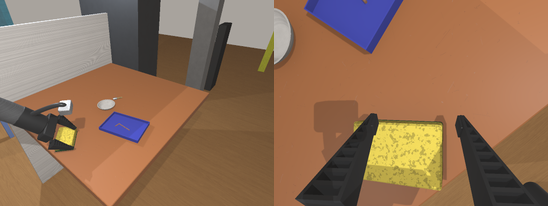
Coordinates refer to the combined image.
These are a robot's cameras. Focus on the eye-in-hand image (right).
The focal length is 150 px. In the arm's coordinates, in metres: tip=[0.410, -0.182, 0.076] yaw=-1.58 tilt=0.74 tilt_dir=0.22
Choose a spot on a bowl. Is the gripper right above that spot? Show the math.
Bowl: at (282, 36)
Where the gripper would land if lowered straight down: (422, 116)
Offset right in the image ≈ -0.230 m
Offset up in the image ≈ 0.122 m
Image right, in the arm's axes = (cos(yaw), sin(yaw)) = (cos(-1.58), sin(-1.58)) = (-0.009, -1.000)
Image up, in the arm's axes = (-sin(yaw), cos(yaw)) = (1.000, -0.009)
Move = offset right × image right + offset up × image up = -0.230 × (-0.009, -1.000) + 0.122 × (1.000, -0.009) = (0.124, 0.229) m
Goal = tip + move = (0.410, -0.182) + (0.124, 0.229) = (0.534, 0.047) m
Length of the move = √(0.124² + 0.229²) = 0.260 m
Lined up (within 0.02 m)? 0.260 ≥ 0.02, so no
